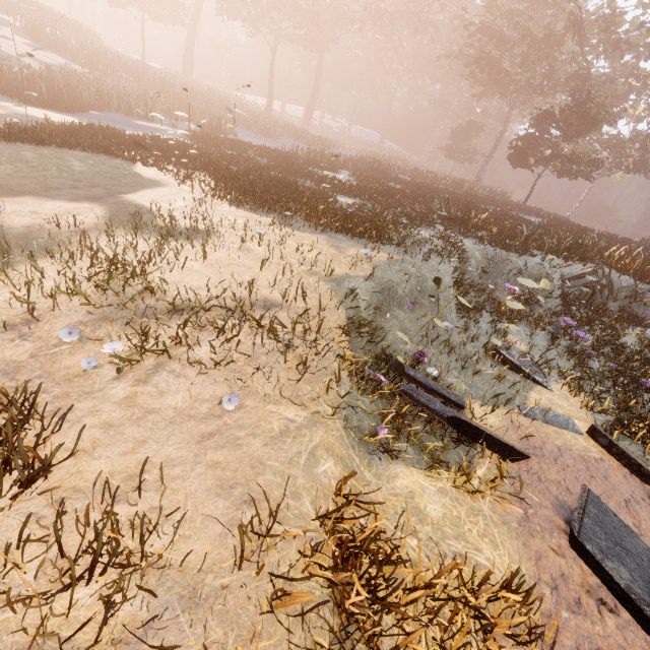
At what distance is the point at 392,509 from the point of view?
144 inches

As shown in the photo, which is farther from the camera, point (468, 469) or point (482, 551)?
point (468, 469)

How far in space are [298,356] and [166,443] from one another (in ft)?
6.13

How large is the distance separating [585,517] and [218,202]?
9.85 meters

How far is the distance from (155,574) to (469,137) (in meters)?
55.4

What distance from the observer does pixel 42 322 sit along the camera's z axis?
411 cm

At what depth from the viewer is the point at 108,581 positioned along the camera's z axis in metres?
2.32

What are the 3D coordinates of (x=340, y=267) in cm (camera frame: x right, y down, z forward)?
(33, -120, 682)

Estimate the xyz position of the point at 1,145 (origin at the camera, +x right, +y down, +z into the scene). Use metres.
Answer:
(-8.51, -4.71, 8.55)

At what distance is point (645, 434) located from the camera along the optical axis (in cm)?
554

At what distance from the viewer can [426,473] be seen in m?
4.04

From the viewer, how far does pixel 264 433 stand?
3711 mm

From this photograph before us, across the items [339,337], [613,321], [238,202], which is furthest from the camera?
[613,321]

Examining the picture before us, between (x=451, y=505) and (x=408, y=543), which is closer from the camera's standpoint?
(x=408, y=543)

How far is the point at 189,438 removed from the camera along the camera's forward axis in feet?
11.7

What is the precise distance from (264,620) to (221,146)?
783 inches

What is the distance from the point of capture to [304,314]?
17.0 ft

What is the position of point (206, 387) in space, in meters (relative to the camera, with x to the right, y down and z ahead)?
(-1.47, 0.77, 4.03)

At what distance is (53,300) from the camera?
4086 millimetres

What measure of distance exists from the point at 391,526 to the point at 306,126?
58.7m

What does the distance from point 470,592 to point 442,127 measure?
7161cm

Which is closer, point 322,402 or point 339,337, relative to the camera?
point 322,402

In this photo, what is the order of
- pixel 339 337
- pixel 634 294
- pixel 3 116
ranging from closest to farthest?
pixel 339 337
pixel 3 116
pixel 634 294
